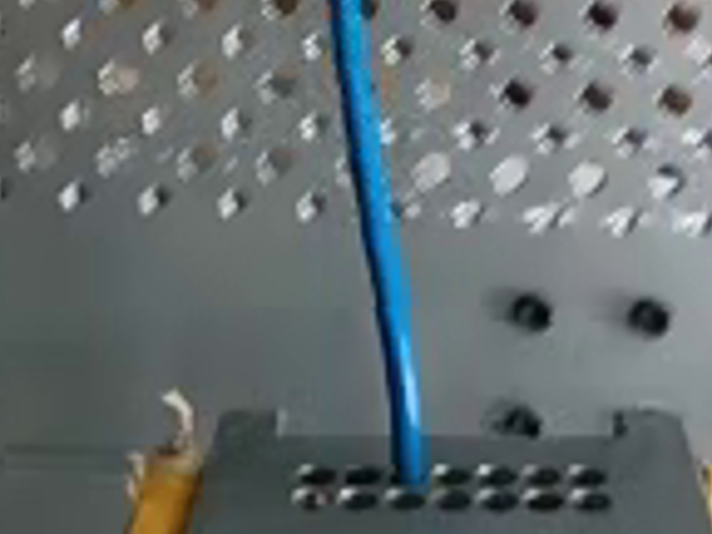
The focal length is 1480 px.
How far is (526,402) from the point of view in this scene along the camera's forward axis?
0.38m

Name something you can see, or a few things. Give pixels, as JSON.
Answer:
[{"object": "grey connector block", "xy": [452, 531]}]

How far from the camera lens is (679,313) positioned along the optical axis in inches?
14.92

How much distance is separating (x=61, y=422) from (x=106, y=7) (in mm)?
106

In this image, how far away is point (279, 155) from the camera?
0.38 m

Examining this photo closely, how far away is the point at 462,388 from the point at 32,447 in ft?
0.37

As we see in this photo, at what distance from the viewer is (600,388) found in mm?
382

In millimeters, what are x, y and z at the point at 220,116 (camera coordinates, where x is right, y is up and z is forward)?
(-34, 38, 377)

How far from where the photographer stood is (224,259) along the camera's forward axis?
381 millimetres

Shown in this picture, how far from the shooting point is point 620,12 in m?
0.37

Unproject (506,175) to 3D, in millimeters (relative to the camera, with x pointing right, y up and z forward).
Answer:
(39, 23, 379)

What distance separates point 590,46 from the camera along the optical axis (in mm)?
372

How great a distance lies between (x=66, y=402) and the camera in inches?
15.24

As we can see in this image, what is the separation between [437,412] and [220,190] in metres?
0.08
